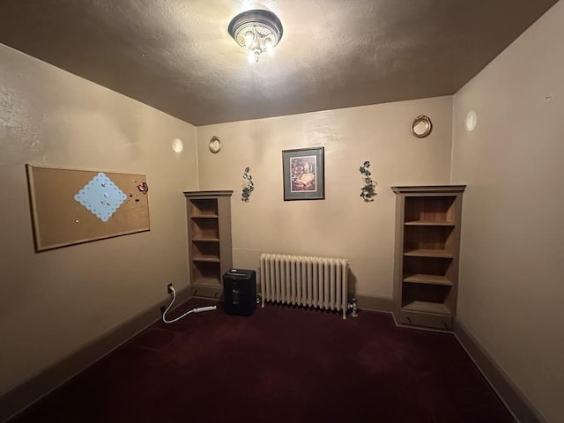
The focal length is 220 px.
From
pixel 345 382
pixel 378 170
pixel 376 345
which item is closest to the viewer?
pixel 345 382

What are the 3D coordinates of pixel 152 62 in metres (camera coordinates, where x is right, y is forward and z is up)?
(-0.94, 1.60, 1.09)

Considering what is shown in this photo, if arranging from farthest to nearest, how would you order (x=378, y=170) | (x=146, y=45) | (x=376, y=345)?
1. (x=378, y=170)
2. (x=376, y=345)
3. (x=146, y=45)

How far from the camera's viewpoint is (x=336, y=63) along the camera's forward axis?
1.67 metres

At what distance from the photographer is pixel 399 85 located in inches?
81.2

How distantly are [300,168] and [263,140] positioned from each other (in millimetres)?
635

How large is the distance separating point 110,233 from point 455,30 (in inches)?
119

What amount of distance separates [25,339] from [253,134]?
109 inches

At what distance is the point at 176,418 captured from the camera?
4.68 feet

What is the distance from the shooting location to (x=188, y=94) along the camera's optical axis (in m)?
2.15

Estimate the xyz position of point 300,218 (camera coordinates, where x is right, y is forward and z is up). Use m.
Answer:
(0.25, 2.84, -0.09)

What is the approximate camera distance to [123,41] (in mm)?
1382

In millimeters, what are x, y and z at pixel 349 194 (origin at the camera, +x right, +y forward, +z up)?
(815, 2656, 208)

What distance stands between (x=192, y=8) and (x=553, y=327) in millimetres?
2544

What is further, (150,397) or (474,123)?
(474,123)

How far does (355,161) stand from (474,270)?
1.54 m

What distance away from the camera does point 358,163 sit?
2604mm

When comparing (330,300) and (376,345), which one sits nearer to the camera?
(376,345)

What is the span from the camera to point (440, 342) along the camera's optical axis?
2104 millimetres

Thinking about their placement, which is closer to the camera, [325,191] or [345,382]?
[345,382]

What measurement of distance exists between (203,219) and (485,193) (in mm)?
3180

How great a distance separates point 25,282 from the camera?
1.51 metres

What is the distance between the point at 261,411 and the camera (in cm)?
147
